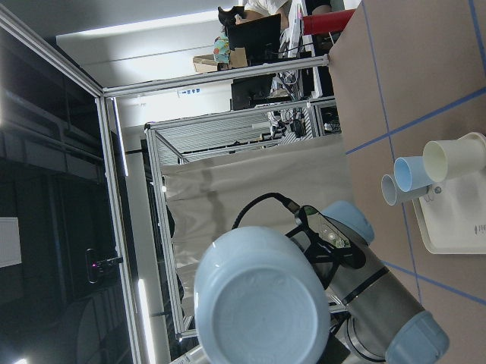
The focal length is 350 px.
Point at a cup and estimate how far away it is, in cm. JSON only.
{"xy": [449, 159], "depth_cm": 60.2}
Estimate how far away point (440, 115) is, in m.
0.739
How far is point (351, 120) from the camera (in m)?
1.267
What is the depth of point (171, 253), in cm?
192.7
